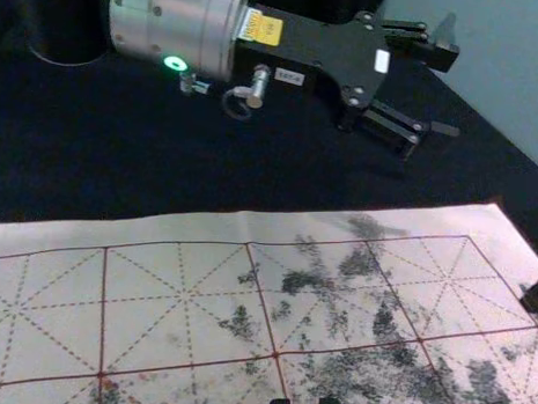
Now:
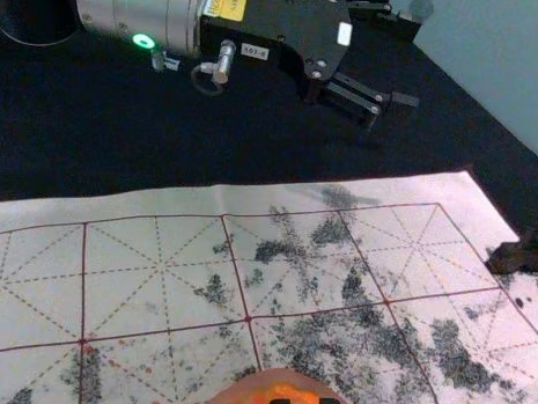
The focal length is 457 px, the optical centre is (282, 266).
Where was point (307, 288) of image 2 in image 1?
[336, 323]
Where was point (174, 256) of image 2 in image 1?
[197, 285]
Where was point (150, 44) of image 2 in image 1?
[182, 67]
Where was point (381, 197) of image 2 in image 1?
[409, 228]
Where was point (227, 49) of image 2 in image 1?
[261, 73]
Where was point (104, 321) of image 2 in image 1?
[124, 353]
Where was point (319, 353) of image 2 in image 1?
[351, 394]
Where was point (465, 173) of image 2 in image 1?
[494, 205]
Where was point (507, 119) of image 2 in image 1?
[533, 152]
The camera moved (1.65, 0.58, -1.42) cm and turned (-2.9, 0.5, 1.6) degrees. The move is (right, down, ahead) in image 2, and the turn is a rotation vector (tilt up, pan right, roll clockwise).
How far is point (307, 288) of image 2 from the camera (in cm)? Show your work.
Same point in image 1: (336, 323)
Lens distortion: small
With the camera's turn undone = (336, 323) rotated by (2.9, -0.5, -1.6) degrees = (333, 298)
Shift in x = 333 - 307 = 26 px
Pixels from centre = 333 - 282 = 51 px
Depth = (focal length × move right - pixels from centre × move ahead) / shift = (457 × 1.65 - 51 × (-1.42)) / 26 = (754.05 - (-72.42)) / 26 = 826.47 / 26 = 31.8 cm
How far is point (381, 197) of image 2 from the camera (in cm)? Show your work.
Same point in image 1: (409, 228)
Lens distortion: small
With the camera's turn undone = (409, 228) rotated by (2.9, -0.5, -1.6) degrees = (404, 201)
Shift in x = 404 - 381 = 23 px
Pixels from centre = 404 - 282 = 122 px
Depth = (focal length × move right - pixels from centre × move ahead) / shift = (457 × 1.65 - 122 × (-1.42)) / 23 = (754.05 - (-173.24)) / 23 = 927.29 / 23 = 40.3 cm
